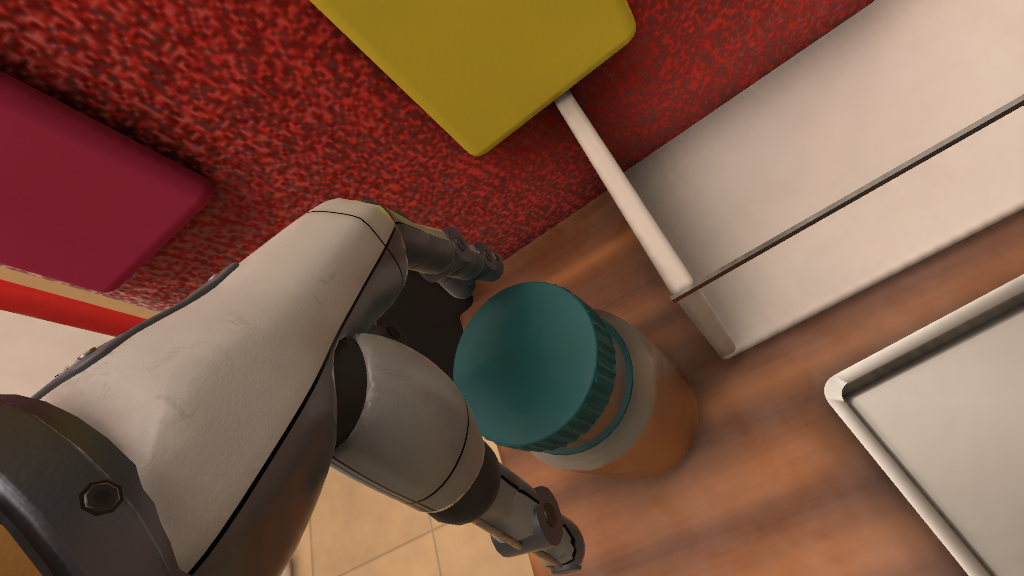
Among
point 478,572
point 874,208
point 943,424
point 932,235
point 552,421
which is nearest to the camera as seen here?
point 552,421

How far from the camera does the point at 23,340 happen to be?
1184 millimetres

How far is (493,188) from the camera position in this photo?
38.1 cm

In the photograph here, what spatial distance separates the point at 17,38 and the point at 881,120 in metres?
0.480

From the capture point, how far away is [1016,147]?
0.895ft

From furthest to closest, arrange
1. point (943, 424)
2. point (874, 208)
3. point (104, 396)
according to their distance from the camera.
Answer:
1. point (874, 208)
2. point (943, 424)
3. point (104, 396)

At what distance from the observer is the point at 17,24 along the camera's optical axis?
0.709ft

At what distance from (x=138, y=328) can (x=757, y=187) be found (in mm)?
365

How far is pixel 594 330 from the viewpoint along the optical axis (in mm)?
204

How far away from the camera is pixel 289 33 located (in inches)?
9.90

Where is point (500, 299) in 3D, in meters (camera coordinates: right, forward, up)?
(-0.006, 0.236, -0.006)

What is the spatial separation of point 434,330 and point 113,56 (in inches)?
12.12

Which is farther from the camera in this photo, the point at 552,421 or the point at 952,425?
the point at 952,425

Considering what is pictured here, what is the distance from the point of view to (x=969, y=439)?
243 millimetres

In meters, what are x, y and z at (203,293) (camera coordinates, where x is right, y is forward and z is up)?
(-0.059, 0.092, -0.001)

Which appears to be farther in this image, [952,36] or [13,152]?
[952,36]

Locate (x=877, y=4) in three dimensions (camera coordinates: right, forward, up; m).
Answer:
(0.264, 0.346, 0.204)

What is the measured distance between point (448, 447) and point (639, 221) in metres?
0.175

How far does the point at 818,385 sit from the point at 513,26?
273mm

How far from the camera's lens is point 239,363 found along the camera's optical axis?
0.075 m

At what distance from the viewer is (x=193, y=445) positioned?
6.5 centimetres

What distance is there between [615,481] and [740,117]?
0.948 feet
